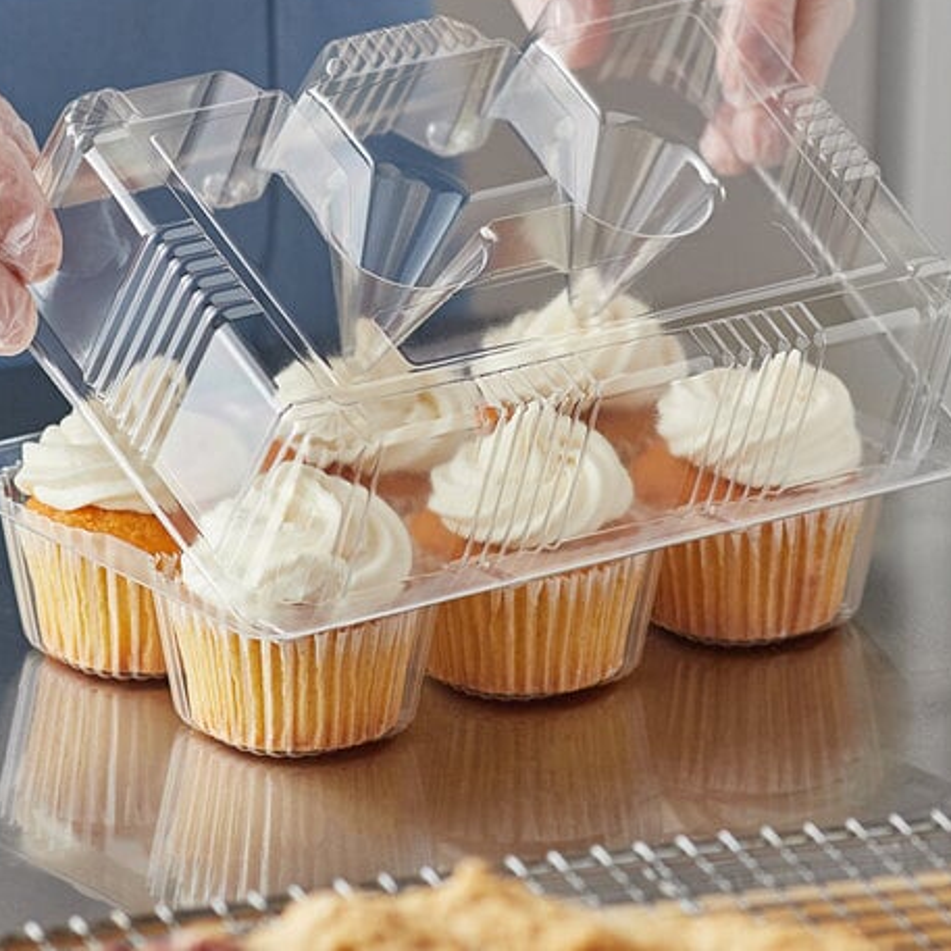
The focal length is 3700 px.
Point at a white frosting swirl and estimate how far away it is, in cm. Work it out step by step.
Location: (298, 544)
Edge pixels: (188, 552), (408, 537)
Apparent span = √((408 - 188)² + (552 - 537)²) = 221 px
Actual span ≈ 5.5 cm
Distance = focal length × actual span / apparent span = 3700 × 5.5 / 221 = 92.1 cm
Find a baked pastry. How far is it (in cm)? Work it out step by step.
Location: (281, 577)
Edge pixels: (281, 754), (313, 467)
Apparent span = √((313 - 281)² + (754 - 467)²) = 289 px
Actual span ≈ 7.3 cm
Distance = focal length × actual span / apparent span = 3700 × 7.3 / 289 = 93.5 cm
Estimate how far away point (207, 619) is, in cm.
93.0
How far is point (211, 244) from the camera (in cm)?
95.2
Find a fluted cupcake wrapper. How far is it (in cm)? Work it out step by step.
Location: (296, 681)
Edge pixels: (171, 679), (419, 683)
Apparent span = √((419 - 171)² + (683 - 679)²) = 248 px
Actual span ≈ 6.3 cm
Distance = focal length × actual span / apparent span = 3700 × 6.3 / 248 = 94.0 cm
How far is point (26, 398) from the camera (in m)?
1.194
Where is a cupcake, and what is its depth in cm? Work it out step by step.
Location: (537, 517)
Edge pixels: (527, 406), (542, 694)
Apparent span = √((542 - 527)² + (694 - 406)²) = 288 px
Actual span ≈ 7.4 cm
Distance = focal length × actual span / apparent span = 3700 × 7.4 / 288 = 95.1 cm
